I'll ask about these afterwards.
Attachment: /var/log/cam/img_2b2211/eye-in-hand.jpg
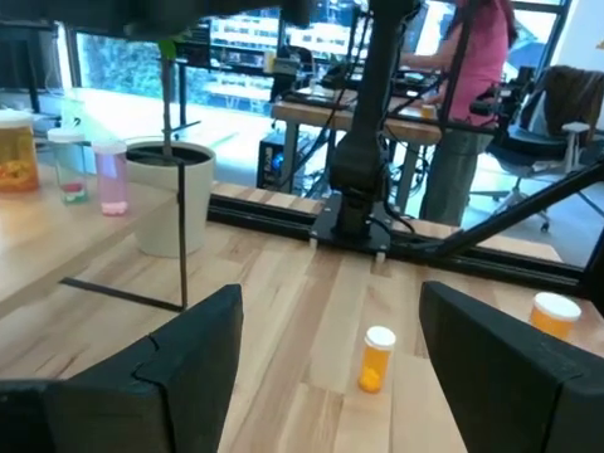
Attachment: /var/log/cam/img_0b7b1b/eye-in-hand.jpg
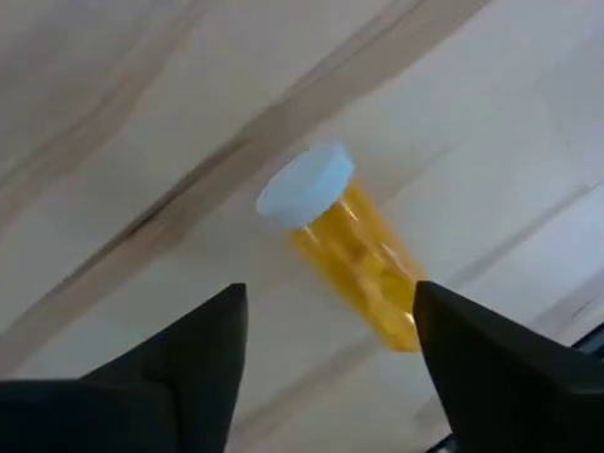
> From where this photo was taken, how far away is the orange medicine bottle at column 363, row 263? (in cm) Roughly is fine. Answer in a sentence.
From where the picture was taken, the orange medicine bottle at column 363, row 263 is about 12 cm away.
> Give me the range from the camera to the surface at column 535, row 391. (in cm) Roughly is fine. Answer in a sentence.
In camera coordinates, the surface at column 535, row 391 has a depth of 6 cm.
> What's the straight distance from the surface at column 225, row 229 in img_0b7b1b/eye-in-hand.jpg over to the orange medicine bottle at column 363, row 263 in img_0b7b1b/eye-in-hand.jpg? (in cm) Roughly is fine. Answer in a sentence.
Between the surface at column 225, row 229 in img_0b7b1b/eye-in-hand.jpg and the orange medicine bottle at column 363, row 263 in img_0b7b1b/eye-in-hand.jpg, the distance is 4 cm.
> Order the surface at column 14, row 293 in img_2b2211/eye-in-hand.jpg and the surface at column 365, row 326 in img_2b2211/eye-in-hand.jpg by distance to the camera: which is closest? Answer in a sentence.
In the comparison between the surface at column 14, row 293 in img_2b2211/eye-in-hand.jpg and the surface at column 365, row 326 in img_2b2211/eye-in-hand.jpg, the closer to the camera is the surface at column 14, row 293 in img_2b2211/eye-in-hand.jpg.
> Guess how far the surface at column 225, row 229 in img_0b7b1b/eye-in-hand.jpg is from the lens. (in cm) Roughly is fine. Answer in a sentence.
The estimated depth of the surface at column 225, row 229 in img_0b7b1b/eye-in-hand.jpg from the camera is 11 cm.
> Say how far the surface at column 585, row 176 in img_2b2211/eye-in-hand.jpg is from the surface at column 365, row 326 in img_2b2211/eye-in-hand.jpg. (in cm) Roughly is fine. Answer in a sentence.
Between the surface at column 585, row 176 in img_2b2211/eye-in-hand.jpg and the surface at column 365, row 326 in img_2b2211/eye-in-hand.jpg, the distance is 35 cm.
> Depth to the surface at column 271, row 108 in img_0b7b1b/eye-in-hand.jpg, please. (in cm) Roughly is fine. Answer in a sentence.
The z-distance from the camera to the surface at column 271, row 108 in img_0b7b1b/eye-in-hand.jpg is 11 cm.
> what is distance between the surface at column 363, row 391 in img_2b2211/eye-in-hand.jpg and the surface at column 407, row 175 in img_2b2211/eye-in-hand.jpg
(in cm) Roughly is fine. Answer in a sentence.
The real-world distance between the surface at column 363, row 391 in img_2b2211/eye-in-hand.jpg and the surface at column 407, row 175 in img_2b2211/eye-in-hand.jpg is approximately 172 cm.
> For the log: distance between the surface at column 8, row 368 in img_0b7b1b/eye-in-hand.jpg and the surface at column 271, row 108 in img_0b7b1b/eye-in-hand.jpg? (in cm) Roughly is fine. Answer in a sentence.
The real-world distance between the surface at column 8, row 368 in img_0b7b1b/eye-in-hand.jpg and the surface at column 271, row 108 in img_0b7b1b/eye-in-hand.jpg is approximately 11 cm.
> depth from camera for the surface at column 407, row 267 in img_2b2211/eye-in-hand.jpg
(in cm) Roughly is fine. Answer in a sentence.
The camera's distance to the surface at column 407, row 267 in img_2b2211/eye-in-hand.jpg comes out to 63 cm.
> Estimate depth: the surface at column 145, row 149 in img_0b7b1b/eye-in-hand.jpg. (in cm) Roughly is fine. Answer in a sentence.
The surface at column 145, row 149 in img_0b7b1b/eye-in-hand.jpg sits 10 cm from the camera.
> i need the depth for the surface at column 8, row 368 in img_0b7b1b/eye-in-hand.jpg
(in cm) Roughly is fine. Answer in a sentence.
From where the picture was taken, the surface at column 8, row 368 in img_0b7b1b/eye-in-hand.jpg is about 11 cm away.
